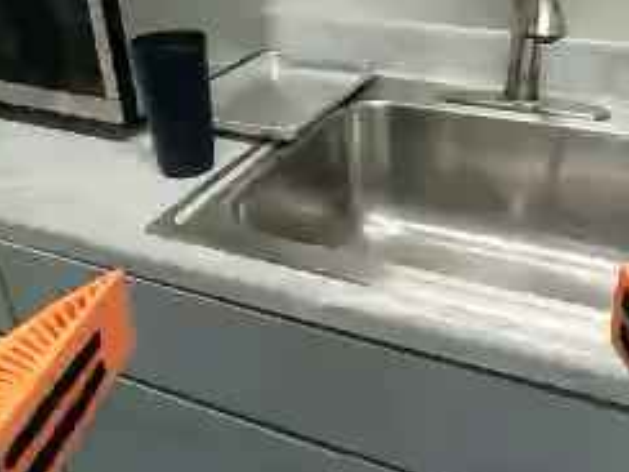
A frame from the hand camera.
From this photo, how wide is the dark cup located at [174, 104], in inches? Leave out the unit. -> 3
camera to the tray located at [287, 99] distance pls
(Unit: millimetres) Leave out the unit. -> 1013
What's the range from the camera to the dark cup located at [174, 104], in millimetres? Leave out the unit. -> 746
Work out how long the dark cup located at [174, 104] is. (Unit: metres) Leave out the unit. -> 0.18
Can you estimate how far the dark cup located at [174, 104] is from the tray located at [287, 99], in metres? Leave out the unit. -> 0.29
